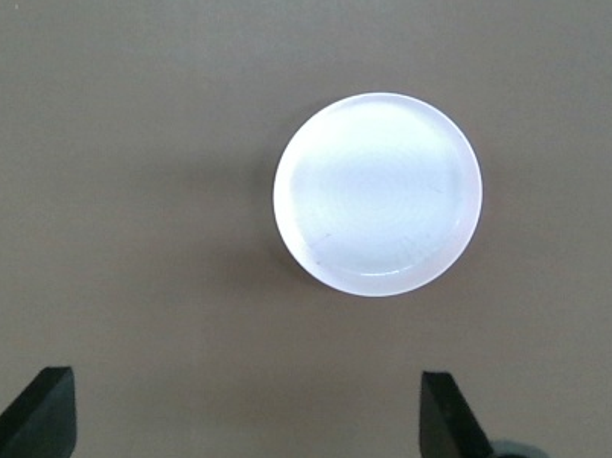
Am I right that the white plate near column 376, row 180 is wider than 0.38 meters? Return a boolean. false
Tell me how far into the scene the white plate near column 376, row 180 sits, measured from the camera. ~0.537 meters
